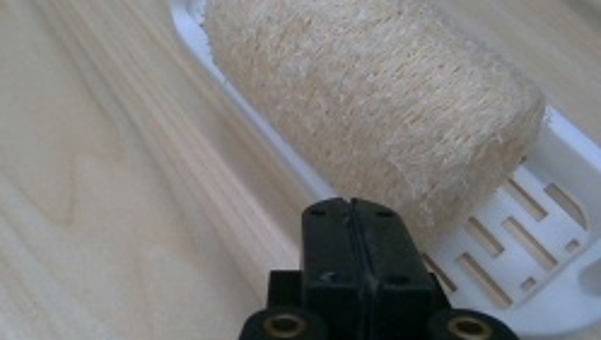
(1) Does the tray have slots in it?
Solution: Yes, the tray's base has several slots.
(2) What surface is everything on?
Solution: A light wooden surface
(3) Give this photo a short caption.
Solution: Gripper beside a loofah in a white tray
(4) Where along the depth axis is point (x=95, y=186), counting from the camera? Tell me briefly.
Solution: Looks like 14.9 cm.
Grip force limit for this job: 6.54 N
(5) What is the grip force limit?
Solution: 6.54 N
